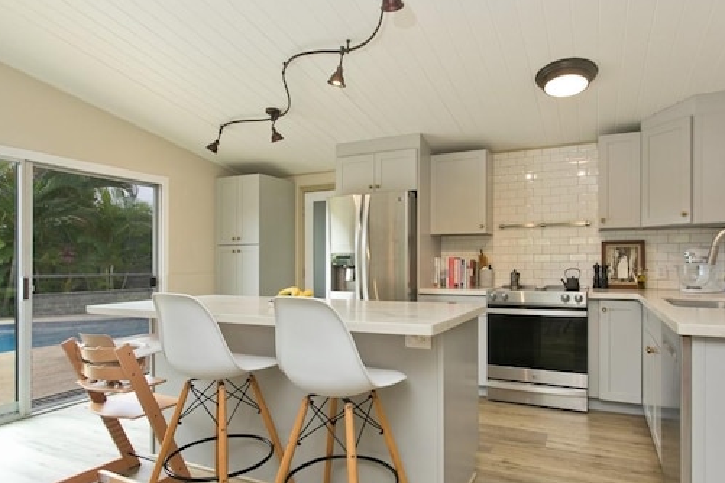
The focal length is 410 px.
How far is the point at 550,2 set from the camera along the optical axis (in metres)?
2.12

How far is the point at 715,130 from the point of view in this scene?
2.67 metres

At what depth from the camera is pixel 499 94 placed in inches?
118

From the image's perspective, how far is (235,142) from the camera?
4378 mm

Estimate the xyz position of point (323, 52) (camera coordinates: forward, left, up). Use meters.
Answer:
(2.76, 0.24, 1.22)

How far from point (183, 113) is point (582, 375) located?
400cm

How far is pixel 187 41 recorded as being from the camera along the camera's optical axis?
9.41ft

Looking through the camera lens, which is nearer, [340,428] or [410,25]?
[340,428]

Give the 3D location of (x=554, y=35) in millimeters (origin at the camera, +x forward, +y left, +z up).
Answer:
(2324, -1104, 1170)

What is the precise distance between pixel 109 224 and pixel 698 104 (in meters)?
4.90

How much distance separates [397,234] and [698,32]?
7.87 feet

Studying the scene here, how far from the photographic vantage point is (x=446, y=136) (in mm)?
3743

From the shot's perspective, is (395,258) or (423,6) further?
(395,258)

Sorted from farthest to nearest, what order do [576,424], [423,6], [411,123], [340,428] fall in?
1. [411,123]
2. [576,424]
3. [423,6]
4. [340,428]

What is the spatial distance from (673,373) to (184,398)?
2129mm

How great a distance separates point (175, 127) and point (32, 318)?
6.59 ft

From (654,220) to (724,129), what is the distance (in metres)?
0.73

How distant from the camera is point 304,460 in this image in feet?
6.62

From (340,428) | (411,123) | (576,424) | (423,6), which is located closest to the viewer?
(340,428)

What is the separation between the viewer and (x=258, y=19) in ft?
8.43

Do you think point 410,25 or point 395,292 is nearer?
point 410,25

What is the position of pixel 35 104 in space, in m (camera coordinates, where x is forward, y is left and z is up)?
(3.52, 2.54, 1.06)

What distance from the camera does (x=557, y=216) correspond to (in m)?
3.71
